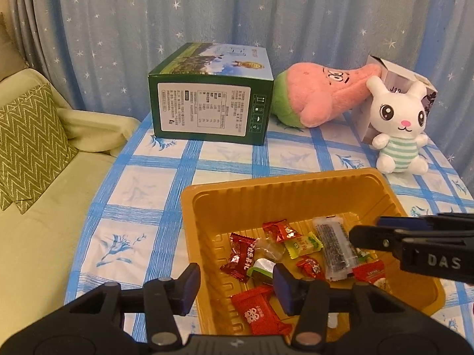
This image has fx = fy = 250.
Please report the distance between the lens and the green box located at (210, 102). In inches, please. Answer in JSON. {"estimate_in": 14.6}
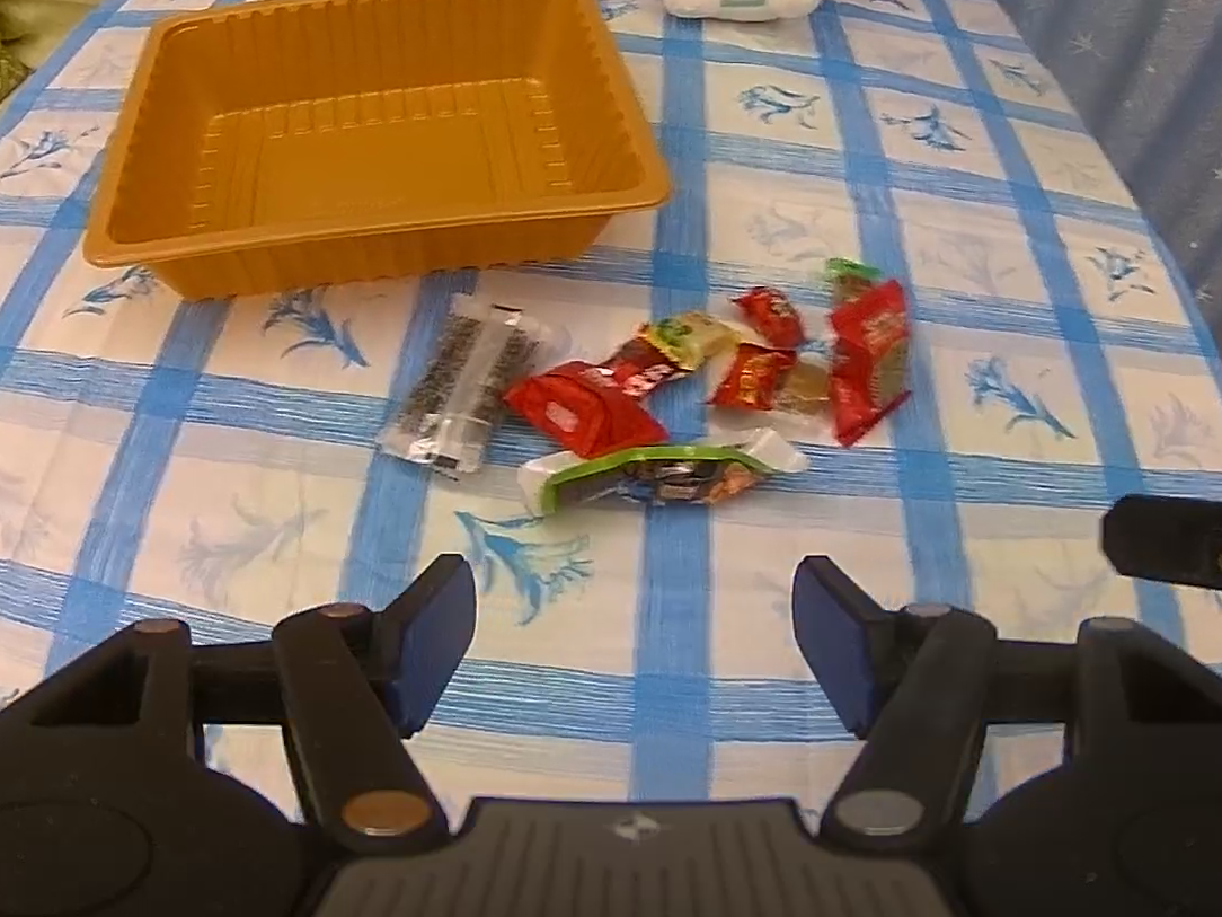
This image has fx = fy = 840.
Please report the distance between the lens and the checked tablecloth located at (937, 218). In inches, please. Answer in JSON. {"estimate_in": 19.2}
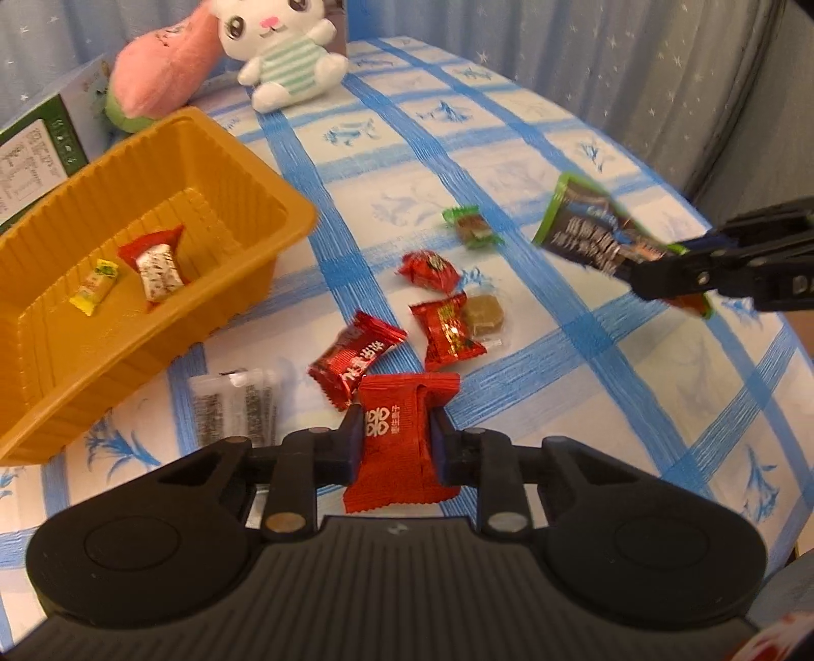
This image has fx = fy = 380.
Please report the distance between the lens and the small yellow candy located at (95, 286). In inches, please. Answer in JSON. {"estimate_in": 8.4}
